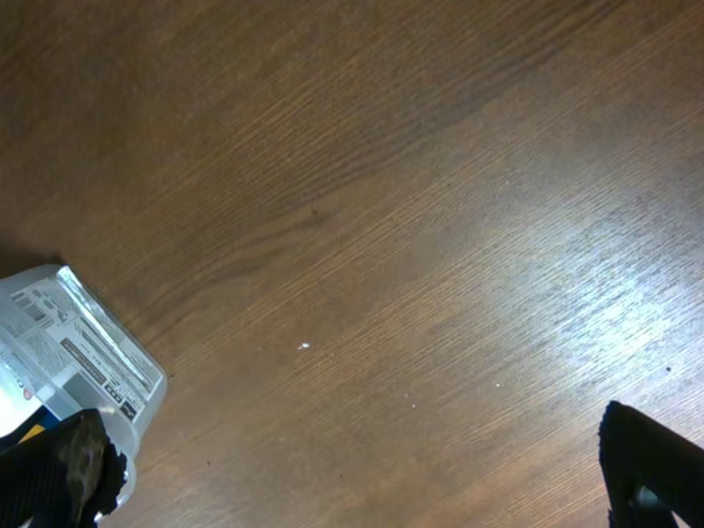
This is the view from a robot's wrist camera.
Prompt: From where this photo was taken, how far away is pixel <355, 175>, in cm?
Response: I'd estimate 29cm.

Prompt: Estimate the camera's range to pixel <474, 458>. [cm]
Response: 34cm.

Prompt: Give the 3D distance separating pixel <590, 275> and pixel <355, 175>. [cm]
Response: roughly 17cm

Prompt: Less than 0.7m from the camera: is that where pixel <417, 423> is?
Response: Yes.

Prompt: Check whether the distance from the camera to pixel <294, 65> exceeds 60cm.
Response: No.

